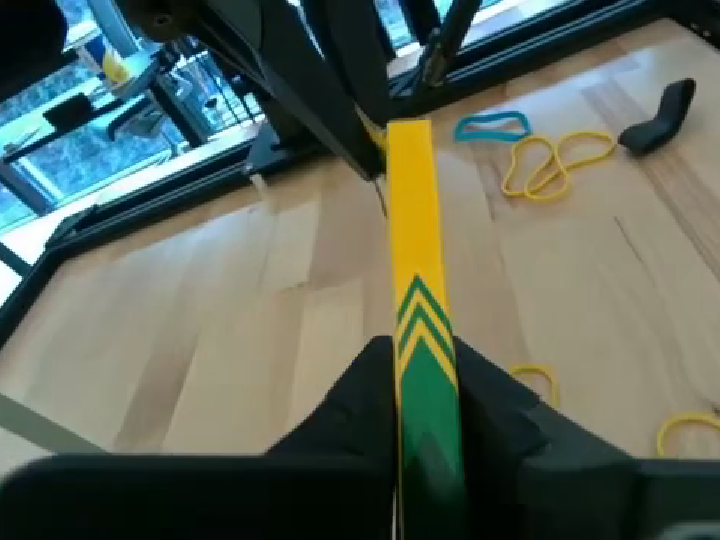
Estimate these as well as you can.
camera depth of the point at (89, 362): 17 in.
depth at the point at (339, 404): 3 in.
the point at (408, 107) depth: 19 in.
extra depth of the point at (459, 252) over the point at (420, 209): 9 in.
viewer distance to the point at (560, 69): 17 in.
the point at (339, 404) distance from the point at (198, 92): 97 in.
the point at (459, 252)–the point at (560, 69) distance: 9 in.
